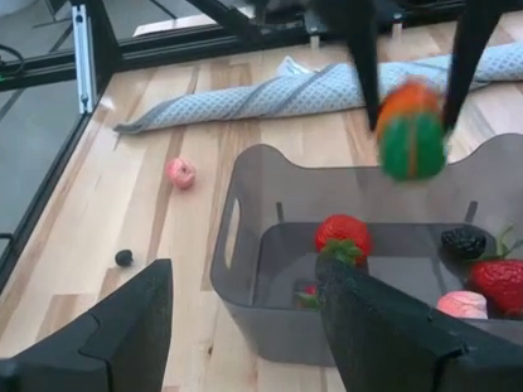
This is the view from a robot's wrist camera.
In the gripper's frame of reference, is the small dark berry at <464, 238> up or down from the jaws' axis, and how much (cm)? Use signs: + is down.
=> 7.1
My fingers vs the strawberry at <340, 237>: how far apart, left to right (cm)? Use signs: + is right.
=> 8.3
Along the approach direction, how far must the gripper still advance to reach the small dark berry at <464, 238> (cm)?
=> 16.8
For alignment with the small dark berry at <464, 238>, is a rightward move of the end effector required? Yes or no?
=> yes
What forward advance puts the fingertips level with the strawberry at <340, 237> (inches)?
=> 6.5
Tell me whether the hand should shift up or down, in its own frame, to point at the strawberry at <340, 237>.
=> down
